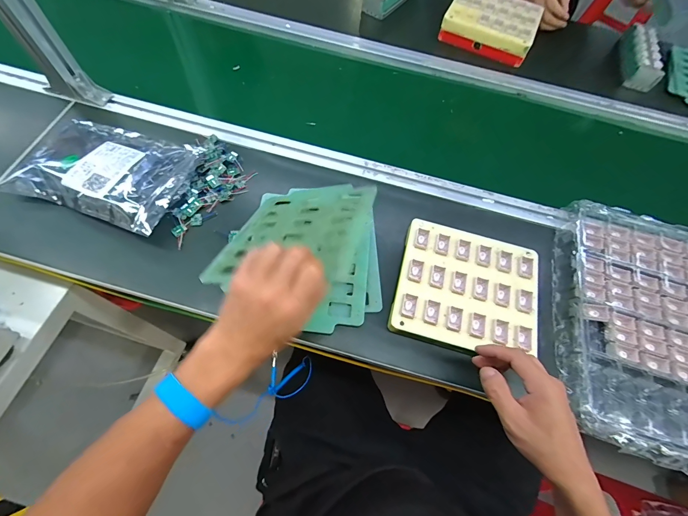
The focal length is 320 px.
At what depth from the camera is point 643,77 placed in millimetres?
719

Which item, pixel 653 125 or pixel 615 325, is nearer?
pixel 615 325

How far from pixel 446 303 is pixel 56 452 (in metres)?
1.300

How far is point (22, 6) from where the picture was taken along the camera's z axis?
1.531 feet

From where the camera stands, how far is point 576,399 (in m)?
0.408

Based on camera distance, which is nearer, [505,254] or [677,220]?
[505,254]

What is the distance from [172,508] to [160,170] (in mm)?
926

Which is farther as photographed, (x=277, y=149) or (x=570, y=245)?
(x=277, y=149)

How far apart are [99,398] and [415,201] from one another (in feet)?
3.995

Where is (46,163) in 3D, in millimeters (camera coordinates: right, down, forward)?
(-456, -144, 495)

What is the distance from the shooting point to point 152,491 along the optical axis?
0.269 m

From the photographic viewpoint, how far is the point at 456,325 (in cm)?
44.2

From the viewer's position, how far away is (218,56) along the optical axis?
33.78 inches

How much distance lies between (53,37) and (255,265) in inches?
22.33

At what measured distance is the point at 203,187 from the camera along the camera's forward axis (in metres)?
0.523

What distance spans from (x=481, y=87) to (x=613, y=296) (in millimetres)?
519

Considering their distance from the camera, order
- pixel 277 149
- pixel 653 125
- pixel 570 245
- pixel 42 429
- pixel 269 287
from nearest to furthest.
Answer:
pixel 269 287 < pixel 570 245 < pixel 277 149 < pixel 653 125 < pixel 42 429

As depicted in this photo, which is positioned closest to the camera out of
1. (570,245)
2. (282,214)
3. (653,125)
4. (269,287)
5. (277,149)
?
(269,287)

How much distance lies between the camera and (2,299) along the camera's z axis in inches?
20.20

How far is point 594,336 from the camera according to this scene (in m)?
0.460

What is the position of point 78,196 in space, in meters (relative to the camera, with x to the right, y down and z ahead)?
(-0.387, -0.090, 0.470)

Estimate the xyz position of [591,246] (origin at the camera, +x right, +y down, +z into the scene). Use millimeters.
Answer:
(392, -19, 512)

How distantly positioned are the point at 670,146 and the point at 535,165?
30.0 cm
